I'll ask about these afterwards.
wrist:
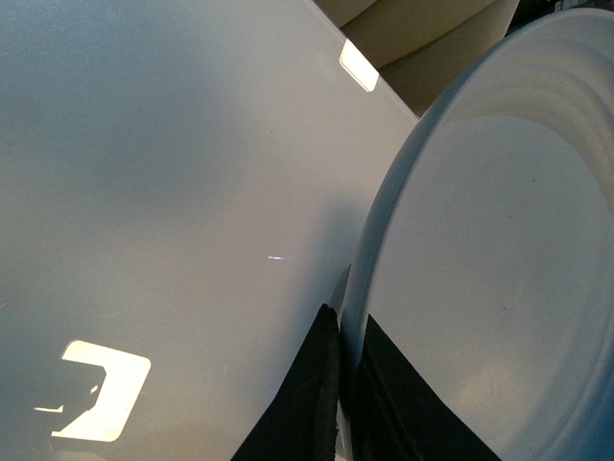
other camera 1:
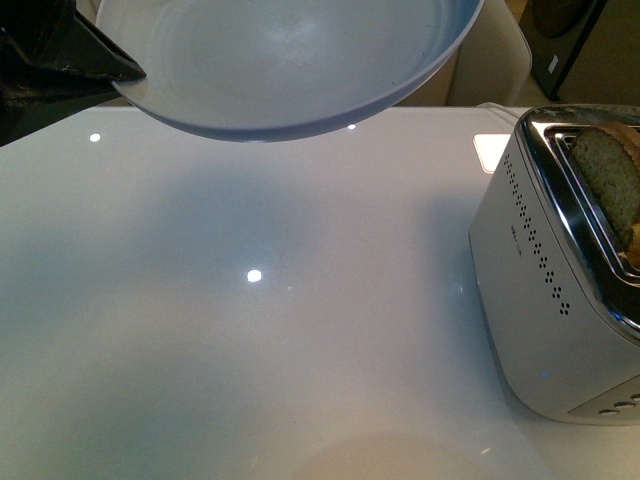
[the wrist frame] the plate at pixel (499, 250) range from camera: 142 mm.
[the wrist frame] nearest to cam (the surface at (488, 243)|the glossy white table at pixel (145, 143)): The surface at (488, 243).
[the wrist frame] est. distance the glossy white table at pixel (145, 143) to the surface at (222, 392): 255 mm.
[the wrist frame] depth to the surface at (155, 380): 347 mm.
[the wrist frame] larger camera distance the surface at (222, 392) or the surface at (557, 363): The surface at (222, 392).
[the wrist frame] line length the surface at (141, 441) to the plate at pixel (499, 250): 342 mm.
